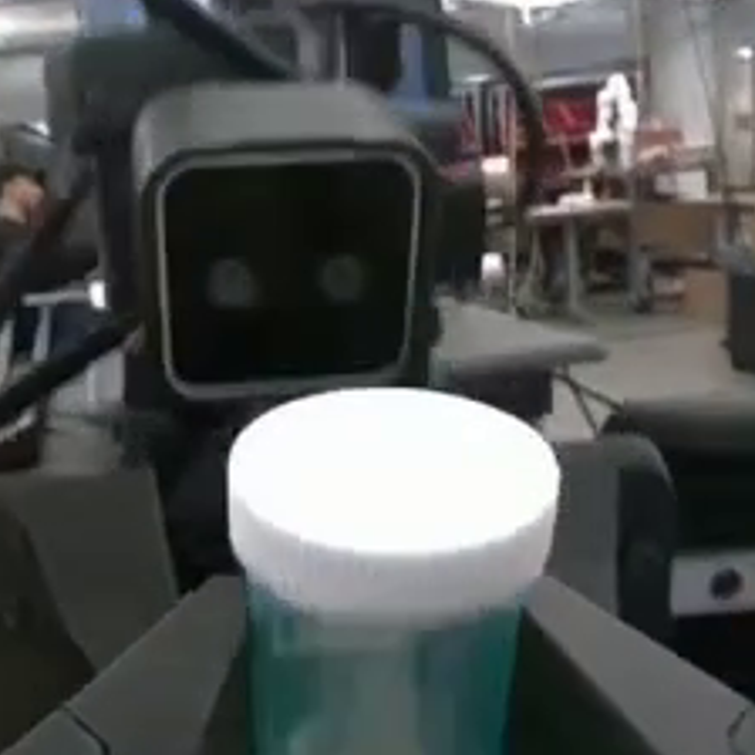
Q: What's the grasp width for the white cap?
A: 2.6cm.
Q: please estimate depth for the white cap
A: 9.1cm.
